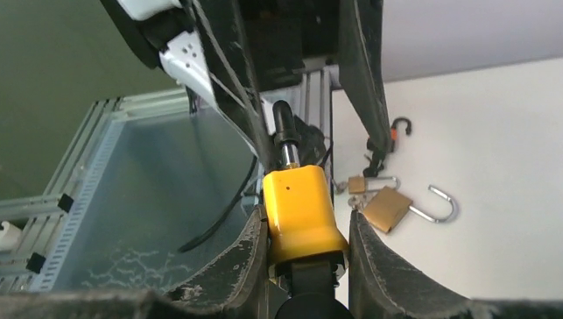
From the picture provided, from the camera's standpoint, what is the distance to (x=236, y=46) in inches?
7.59

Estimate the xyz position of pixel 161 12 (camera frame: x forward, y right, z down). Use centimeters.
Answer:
(53.6, -16.1, -19.8)

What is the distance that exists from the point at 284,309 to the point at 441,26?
737 millimetres

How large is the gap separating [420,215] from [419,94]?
266 millimetres

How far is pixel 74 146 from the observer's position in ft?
2.857

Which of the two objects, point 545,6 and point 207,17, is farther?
point 545,6

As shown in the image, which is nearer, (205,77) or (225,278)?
(225,278)

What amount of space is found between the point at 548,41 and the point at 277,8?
0.721m

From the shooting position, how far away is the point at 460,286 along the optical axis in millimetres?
457

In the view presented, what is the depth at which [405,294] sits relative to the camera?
0.070 meters

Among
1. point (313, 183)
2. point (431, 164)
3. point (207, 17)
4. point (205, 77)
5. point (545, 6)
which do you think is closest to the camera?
point (313, 183)

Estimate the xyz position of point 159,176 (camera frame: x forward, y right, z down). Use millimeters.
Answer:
(738, -228, 33)

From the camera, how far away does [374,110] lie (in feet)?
0.672

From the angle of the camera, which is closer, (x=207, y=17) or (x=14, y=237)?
(x=207, y=17)

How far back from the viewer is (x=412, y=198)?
0.557m

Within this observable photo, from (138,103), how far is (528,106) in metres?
0.806

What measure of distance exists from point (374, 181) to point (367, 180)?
0.012 meters

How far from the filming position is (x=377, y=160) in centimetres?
60.7

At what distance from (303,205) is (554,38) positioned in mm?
810

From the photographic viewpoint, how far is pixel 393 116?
0.675 metres

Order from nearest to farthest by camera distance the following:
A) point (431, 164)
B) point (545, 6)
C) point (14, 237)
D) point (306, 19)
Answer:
point (306, 19)
point (431, 164)
point (545, 6)
point (14, 237)

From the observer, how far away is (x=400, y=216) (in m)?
0.535

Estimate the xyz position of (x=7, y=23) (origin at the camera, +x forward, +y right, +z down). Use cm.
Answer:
(154.2, -102.9, -51.2)
